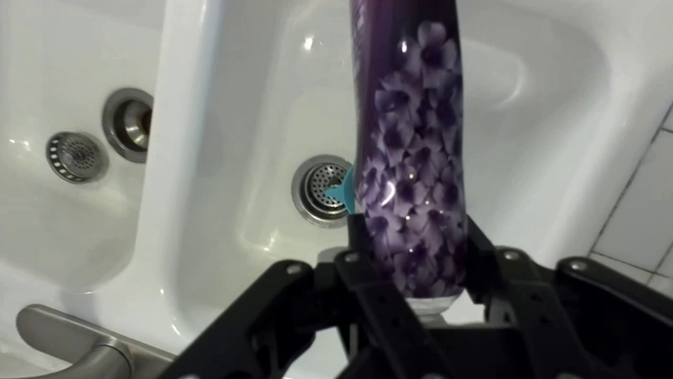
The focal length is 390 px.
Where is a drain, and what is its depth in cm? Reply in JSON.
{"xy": [125, 126], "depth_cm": 59.3}
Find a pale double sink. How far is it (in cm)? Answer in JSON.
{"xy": [262, 131], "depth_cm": 54.9}
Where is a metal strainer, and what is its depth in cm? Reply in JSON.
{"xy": [77, 158], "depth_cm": 59.4}
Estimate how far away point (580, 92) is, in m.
0.328
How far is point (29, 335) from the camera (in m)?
0.457
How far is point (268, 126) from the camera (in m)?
0.548
